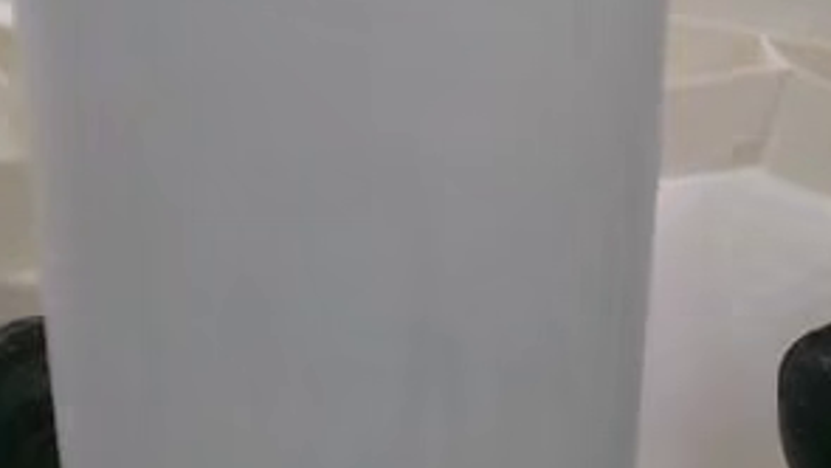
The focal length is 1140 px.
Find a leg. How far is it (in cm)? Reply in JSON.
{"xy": [347, 303], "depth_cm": 5.9}
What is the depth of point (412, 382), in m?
0.06
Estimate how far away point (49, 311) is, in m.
0.07
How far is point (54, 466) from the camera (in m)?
0.08
